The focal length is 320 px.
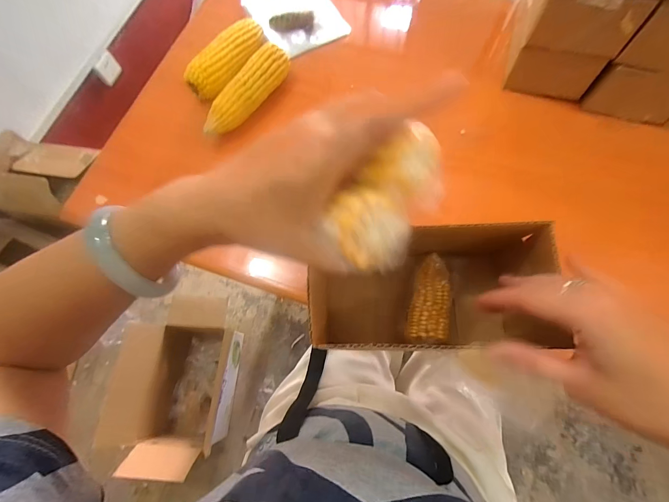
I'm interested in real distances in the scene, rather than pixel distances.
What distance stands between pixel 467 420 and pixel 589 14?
21.45 inches

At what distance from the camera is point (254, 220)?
192mm

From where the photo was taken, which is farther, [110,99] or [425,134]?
[110,99]

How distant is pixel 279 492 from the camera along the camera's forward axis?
7.96 inches

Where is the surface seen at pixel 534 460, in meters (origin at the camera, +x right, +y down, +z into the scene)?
(0.585, 0.615, 0.930)

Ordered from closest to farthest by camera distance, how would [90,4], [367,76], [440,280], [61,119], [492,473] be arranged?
[440,280] < [492,473] < [367,76] < [61,119] < [90,4]

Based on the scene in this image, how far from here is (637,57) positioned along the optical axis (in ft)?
1.31

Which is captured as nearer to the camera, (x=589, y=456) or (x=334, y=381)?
(x=334, y=381)

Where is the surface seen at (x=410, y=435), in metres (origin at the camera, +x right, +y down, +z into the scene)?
(0.093, 0.226, 0.389)

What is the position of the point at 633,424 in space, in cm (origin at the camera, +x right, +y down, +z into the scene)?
(16.9, 9.8, 17.9)

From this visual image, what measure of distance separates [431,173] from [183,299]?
0.92 meters

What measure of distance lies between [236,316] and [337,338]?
0.79 meters

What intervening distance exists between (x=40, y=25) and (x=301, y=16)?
1088 mm

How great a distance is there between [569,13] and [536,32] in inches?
1.50

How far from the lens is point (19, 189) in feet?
3.09

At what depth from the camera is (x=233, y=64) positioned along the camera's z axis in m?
0.49

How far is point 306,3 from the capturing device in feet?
1.83

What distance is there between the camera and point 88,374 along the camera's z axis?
1.02m

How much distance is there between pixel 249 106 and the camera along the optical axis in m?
0.46

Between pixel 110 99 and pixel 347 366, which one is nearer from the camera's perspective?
pixel 347 366

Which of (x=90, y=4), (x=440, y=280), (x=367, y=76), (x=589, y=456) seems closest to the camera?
(x=440, y=280)

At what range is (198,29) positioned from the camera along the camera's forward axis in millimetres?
534

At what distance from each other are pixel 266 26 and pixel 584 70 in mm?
487
